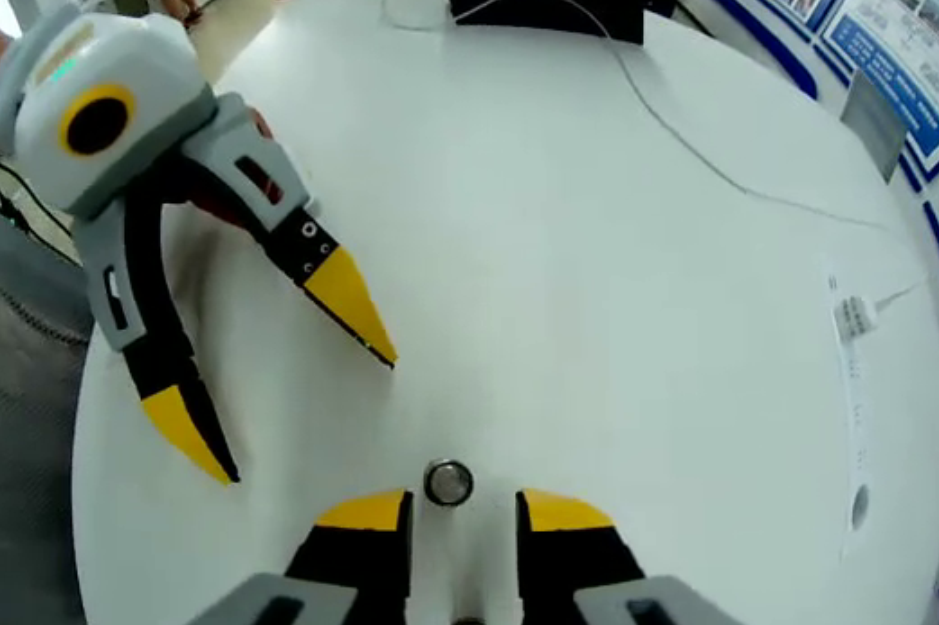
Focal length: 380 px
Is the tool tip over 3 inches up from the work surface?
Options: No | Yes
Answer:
No
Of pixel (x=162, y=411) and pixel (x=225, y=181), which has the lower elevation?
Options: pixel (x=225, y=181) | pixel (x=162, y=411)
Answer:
pixel (x=162, y=411)
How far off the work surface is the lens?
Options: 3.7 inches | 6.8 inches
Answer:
6.8 inches
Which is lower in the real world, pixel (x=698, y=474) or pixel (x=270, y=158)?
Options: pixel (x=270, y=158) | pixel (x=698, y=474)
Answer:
pixel (x=698, y=474)
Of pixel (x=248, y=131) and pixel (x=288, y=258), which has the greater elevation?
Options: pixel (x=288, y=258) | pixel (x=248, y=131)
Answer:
pixel (x=248, y=131)
